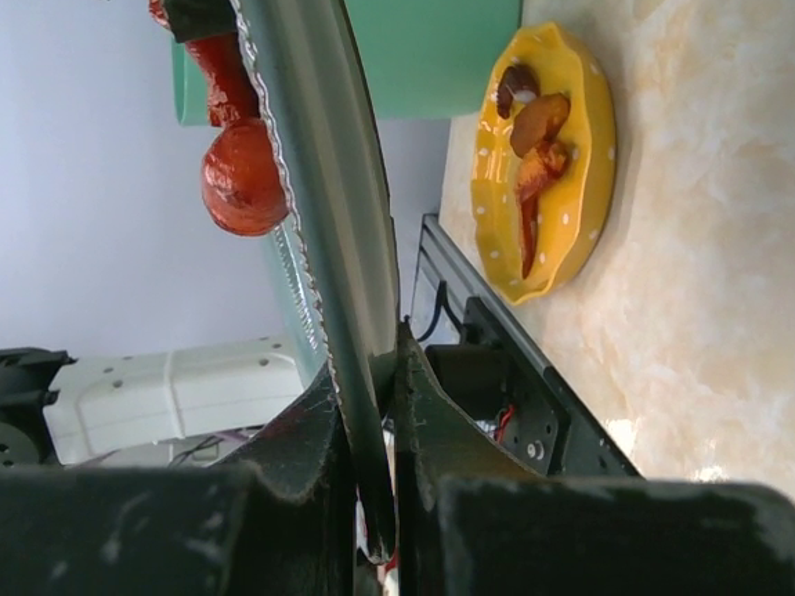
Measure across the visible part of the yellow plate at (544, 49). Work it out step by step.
Actual size ≈ 18.0 cm
Edge pixels: (528, 299), (560, 28)
Size in the image = √((560 - 528)² + (299 - 28)²) = 273 px
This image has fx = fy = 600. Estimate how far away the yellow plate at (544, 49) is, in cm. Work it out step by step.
Depth = focal length · actual size / size in the image = 600 · 18.0 / 273 = 39.6 cm
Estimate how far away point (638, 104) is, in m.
0.33
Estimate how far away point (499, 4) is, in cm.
46.8
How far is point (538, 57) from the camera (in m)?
0.42
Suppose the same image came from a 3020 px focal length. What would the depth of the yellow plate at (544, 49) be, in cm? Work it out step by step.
Depth = focal length · actual size / size in the image = 3020 · 18.0 / 273 = 199.1 cm
